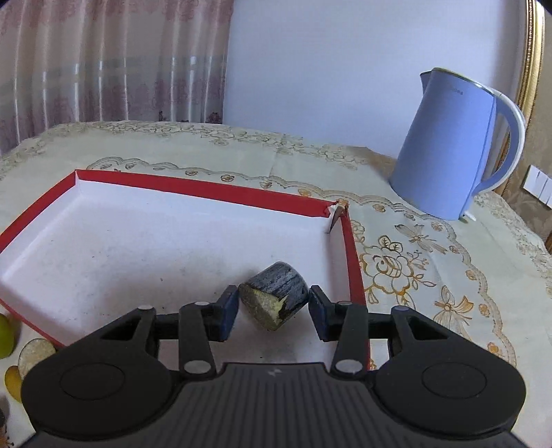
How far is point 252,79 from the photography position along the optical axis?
41.00 inches

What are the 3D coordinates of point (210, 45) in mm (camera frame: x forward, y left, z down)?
(964, 298, -868)

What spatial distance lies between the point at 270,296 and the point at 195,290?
81 mm

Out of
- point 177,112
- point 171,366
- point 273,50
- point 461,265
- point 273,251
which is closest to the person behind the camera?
point 171,366

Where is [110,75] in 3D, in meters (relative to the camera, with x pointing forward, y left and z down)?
(0.679, 0.595, -0.561)

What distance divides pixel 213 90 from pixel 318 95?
0.529 metres

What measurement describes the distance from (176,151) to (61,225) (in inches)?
9.23

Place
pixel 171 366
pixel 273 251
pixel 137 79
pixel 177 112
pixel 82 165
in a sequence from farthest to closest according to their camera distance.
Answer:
1. pixel 177 112
2. pixel 137 79
3. pixel 82 165
4. pixel 273 251
5. pixel 171 366

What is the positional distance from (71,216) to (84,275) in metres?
0.099

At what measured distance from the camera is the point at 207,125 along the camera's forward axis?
1.699 ft

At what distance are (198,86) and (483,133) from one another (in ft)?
3.817

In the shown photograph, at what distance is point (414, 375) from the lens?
0.157ft

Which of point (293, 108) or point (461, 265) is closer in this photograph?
point (461, 265)

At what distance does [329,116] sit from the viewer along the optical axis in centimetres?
97.8

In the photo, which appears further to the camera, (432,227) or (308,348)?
(432,227)

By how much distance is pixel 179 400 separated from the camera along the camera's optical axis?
4.3cm

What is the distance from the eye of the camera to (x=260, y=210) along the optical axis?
0.255 m

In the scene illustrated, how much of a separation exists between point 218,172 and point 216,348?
0.255m

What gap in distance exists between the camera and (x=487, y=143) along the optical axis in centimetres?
27.7

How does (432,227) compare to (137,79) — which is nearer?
(432,227)

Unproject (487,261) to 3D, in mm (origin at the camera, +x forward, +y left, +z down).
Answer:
(271, -303, 46)

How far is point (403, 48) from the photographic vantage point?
2.242ft

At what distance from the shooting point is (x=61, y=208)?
0.223 metres
